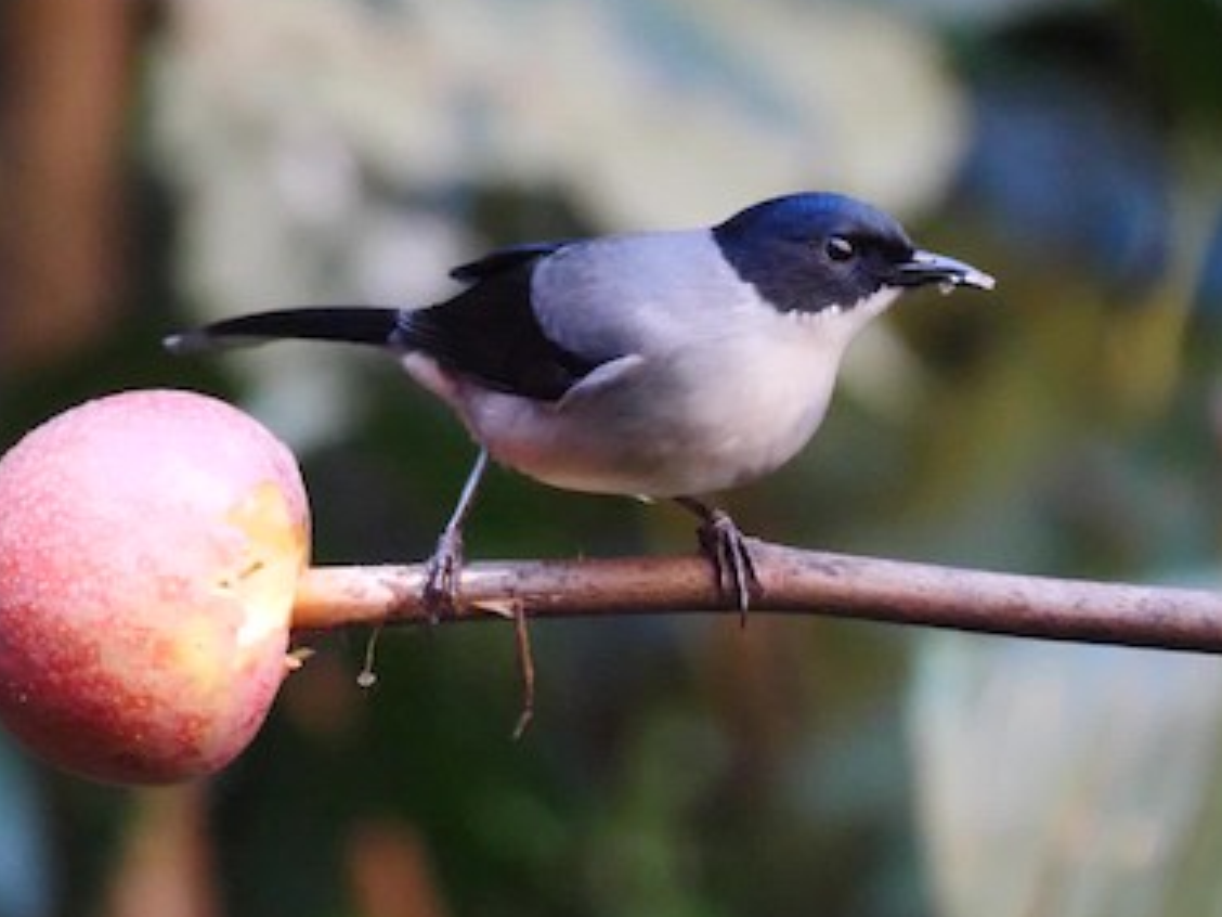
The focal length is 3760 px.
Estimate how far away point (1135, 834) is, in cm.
90.6
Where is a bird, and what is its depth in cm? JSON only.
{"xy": [638, 356], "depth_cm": 70.3}
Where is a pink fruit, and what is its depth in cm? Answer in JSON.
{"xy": [138, 583], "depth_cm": 58.3}
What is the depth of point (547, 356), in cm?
72.5
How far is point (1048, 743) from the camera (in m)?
0.931
